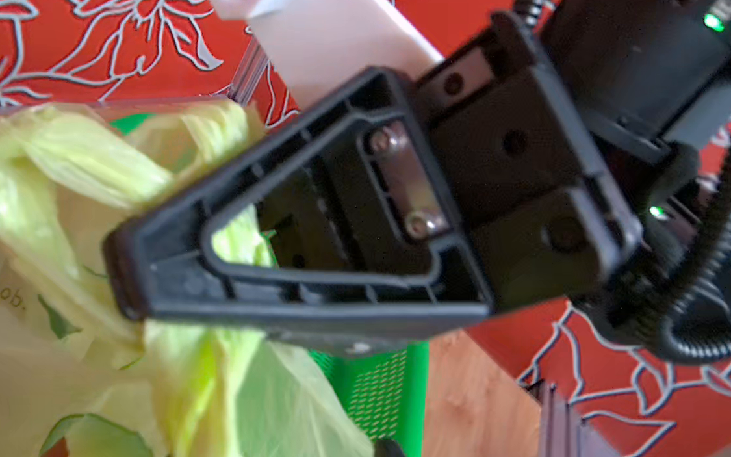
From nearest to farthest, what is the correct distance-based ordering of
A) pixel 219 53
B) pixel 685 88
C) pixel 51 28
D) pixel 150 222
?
1. pixel 150 222
2. pixel 685 88
3. pixel 51 28
4. pixel 219 53

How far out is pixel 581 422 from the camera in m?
0.748

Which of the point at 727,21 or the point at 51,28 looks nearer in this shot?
the point at 727,21

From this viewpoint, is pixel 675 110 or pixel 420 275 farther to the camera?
pixel 675 110

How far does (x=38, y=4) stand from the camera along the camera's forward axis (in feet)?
1.350

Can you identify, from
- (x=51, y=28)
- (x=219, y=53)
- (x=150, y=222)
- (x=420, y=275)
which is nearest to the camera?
(x=150, y=222)

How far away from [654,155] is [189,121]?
131 mm

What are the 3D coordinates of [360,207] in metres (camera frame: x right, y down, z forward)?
(-0.002, -0.005, 0.120)

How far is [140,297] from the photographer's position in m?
0.073

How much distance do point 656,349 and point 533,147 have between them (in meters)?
0.067

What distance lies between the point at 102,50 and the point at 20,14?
0.116 m

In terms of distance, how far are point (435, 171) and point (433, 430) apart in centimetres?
46.6

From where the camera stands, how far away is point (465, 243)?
122 millimetres

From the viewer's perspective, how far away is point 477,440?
22.19 inches

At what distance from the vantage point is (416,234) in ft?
0.386

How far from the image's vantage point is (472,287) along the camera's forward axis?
0.122 m

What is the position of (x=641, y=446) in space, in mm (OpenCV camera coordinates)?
(397, 301, 740)

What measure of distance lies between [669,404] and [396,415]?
1.699ft

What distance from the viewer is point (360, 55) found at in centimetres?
14.4

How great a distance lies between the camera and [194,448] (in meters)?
0.072

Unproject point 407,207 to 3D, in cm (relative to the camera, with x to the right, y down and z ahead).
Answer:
(1.0, -0.5, 12.1)

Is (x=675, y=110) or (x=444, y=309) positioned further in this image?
(x=675, y=110)
